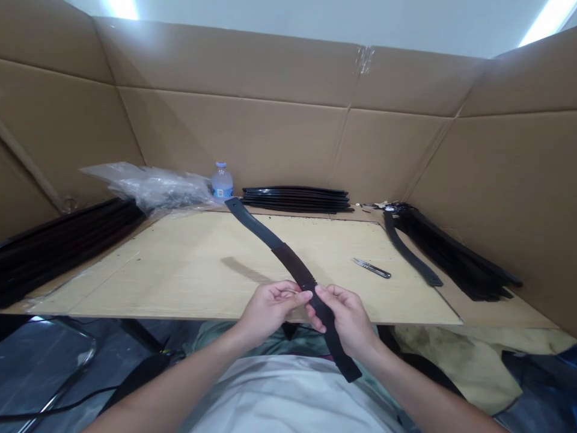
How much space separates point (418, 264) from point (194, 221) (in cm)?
64.4

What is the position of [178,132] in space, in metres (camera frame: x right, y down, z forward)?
(-0.380, -0.386, 0.663)

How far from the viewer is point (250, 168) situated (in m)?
0.753

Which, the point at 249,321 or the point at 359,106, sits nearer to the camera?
the point at 249,321

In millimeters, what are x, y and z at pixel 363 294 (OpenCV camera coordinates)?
(151, 209, 380)

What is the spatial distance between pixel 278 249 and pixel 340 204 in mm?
517

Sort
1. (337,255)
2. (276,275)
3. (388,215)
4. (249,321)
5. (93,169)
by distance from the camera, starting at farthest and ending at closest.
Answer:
(388,215), (93,169), (337,255), (276,275), (249,321)

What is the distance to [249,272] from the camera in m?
0.417

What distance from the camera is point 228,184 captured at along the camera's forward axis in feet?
2.277

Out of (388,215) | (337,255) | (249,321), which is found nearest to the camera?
(249,321)

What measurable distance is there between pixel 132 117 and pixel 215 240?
0.621 meters

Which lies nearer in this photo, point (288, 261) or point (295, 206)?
point (288, 261)

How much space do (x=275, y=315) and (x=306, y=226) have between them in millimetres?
400

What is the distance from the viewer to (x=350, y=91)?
1.839 feet

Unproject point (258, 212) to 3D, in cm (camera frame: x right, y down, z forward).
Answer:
(-10.8, -2.2, 69.0)

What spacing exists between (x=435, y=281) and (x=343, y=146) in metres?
0.604

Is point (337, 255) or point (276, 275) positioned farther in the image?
point (337, 255)

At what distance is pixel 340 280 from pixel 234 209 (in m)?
0.300

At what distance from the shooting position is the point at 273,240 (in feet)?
1.022

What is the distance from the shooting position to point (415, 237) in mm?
569

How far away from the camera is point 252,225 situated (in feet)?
1.048

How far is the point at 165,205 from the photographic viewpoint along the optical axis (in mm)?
640

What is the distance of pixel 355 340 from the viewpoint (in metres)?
0.240
